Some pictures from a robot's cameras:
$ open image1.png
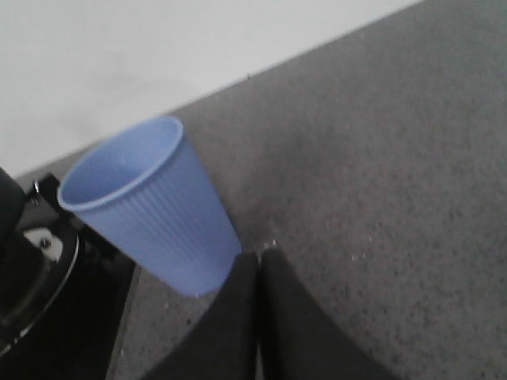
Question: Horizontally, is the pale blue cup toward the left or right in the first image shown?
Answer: left

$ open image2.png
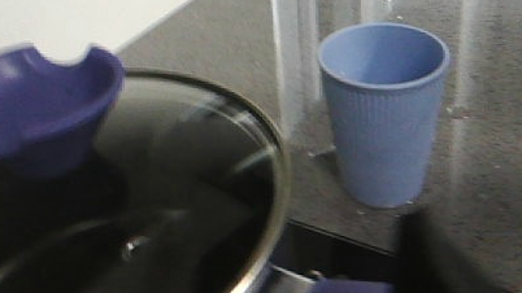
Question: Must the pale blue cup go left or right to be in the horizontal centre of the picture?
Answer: left

